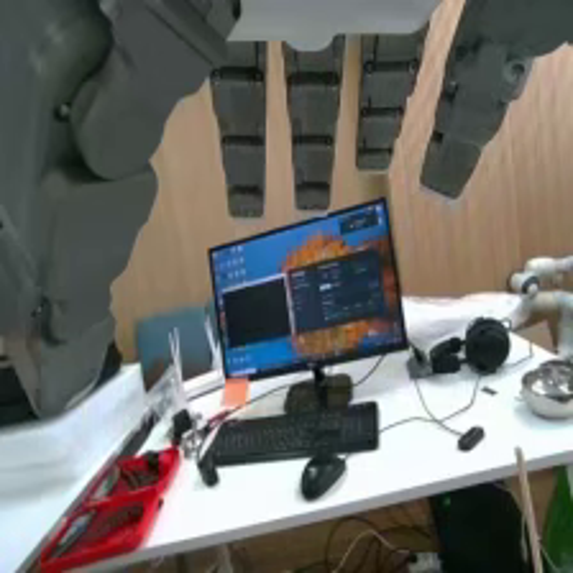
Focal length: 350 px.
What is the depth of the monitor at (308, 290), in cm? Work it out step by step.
Actual size ≈ 54.5 cm
Edge pixels: (214, 306), (396, 276)
Apparent size = √((396 - 214)² + (306 - 276)²) = 184 px
Distance = focal length · actual size / apparent size = 350 · 54.5 / 184 = 103.7 cm
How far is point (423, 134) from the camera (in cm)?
240.7
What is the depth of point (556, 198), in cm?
250.8
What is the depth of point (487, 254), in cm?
246.7
